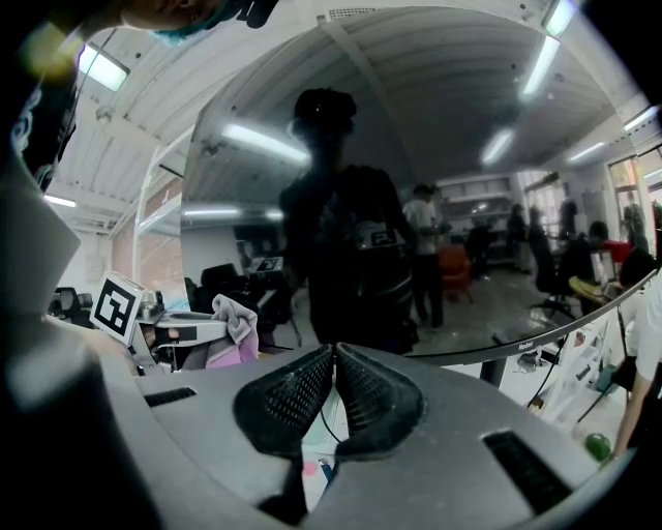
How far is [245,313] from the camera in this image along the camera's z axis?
20.7cm

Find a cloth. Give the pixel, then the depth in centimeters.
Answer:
(241,316), 20.5 centimeters

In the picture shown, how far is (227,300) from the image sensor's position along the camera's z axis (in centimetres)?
20.3

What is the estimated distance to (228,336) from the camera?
0.646ft

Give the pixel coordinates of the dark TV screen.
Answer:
[414,155]

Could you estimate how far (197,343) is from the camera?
159mm

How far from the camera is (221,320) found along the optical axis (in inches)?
7.61
